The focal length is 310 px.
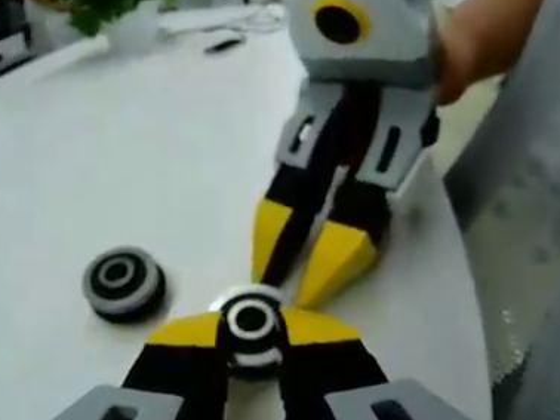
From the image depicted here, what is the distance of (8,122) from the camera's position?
35.6 centimetres

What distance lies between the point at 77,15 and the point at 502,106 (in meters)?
0.834

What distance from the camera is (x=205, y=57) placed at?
54.7 cm

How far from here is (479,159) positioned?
0.214 metres

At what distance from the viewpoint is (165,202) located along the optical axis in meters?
0.216

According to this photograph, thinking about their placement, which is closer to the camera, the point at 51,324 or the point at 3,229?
the point at 51,324

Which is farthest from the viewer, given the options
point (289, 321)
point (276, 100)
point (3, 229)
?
point (276, 100)

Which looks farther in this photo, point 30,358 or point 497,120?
point 497,120

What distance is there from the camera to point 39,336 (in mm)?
125

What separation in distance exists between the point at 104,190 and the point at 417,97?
0.232 m

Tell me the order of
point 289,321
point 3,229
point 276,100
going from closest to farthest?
point 289,321, point 3,229, point 276,100

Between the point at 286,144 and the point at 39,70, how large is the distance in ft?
2.997

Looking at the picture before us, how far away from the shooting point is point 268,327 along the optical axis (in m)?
0.125

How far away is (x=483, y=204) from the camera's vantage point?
0.214 metres

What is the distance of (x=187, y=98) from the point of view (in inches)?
14.56

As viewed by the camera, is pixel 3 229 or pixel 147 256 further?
pixel 3 229

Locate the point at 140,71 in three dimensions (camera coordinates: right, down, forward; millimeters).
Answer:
(-253, -247, 492)

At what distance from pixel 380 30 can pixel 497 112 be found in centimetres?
14.0

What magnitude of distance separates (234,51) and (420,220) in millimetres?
535

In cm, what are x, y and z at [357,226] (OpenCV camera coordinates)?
(3.5, 0.8, 13.9)

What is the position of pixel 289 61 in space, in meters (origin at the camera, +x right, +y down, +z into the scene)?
(0.021, -0.252, 0.497)

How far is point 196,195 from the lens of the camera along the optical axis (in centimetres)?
22.3

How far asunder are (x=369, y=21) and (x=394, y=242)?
0.418ft
